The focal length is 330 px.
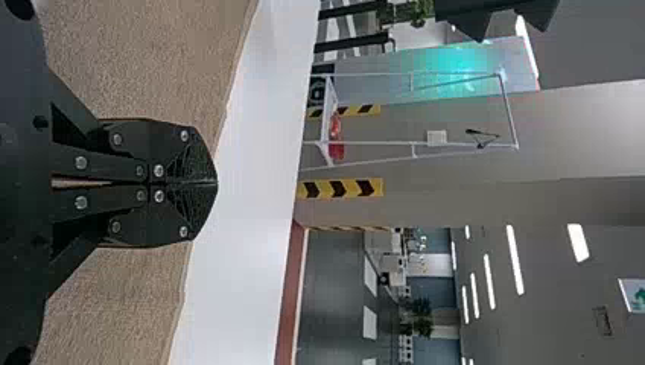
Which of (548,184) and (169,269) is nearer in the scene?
(169,269)

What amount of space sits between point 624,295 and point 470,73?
192.8 cm

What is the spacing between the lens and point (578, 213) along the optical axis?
7.515ft

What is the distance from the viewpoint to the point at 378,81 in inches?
100.22

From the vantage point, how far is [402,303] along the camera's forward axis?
1343.1 cm

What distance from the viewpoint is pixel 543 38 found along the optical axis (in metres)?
4.337

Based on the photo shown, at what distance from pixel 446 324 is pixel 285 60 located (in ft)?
47.371

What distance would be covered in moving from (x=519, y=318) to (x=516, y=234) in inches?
57.46

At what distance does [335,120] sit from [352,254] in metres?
3.594

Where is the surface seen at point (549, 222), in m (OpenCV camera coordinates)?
(1.669, 0.313, 2.458)

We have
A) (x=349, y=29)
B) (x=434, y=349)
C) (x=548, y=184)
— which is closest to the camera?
(x=548, y=184)

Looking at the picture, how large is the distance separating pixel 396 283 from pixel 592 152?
768.1 cm

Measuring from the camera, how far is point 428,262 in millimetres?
13813

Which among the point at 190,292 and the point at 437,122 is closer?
the point at 190,292

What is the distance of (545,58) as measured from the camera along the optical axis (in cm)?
431.8

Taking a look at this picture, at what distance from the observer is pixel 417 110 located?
7.688 feet

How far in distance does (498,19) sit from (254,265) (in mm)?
6777

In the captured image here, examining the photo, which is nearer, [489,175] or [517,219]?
[489,175]

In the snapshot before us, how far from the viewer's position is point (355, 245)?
574.6 cm

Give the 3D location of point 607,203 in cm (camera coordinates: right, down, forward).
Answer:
(179.9, 14.1, 210.1)

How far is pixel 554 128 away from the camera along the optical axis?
6.657 feet

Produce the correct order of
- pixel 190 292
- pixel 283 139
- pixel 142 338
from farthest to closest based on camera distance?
1. pixel 283 139
2. pixel 190 292
3. pixel 142 338

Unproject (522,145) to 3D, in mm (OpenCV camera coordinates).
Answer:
(1209, -223, 2035)
